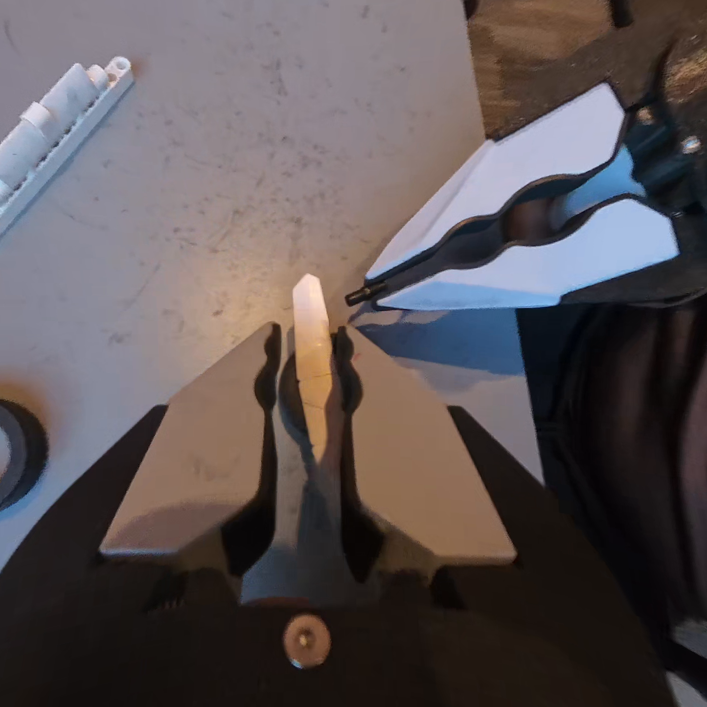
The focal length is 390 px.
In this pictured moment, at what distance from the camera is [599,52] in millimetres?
147

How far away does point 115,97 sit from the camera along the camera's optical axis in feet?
0.553

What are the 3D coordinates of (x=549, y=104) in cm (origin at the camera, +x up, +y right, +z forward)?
(8.5, 6.5, 14.6)

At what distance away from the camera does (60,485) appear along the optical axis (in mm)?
135

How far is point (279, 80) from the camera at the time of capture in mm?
197

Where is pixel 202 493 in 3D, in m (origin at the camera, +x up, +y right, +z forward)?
(-0.026, -0.029, 0.070)

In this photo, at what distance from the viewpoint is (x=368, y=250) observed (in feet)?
0.630

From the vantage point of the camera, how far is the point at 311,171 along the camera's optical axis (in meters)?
0.192

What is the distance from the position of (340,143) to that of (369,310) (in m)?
0.087

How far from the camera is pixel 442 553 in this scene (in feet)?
0.212

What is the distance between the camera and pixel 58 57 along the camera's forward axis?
16.8 cm

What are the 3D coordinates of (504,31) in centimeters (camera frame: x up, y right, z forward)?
(92.0, 41.5, 121.6)

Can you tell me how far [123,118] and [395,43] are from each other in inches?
5.82

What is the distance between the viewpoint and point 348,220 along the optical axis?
0.632 ft

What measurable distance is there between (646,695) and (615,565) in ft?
1.045

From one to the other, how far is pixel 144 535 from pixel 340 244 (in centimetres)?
15.4

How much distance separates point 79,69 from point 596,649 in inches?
8.90
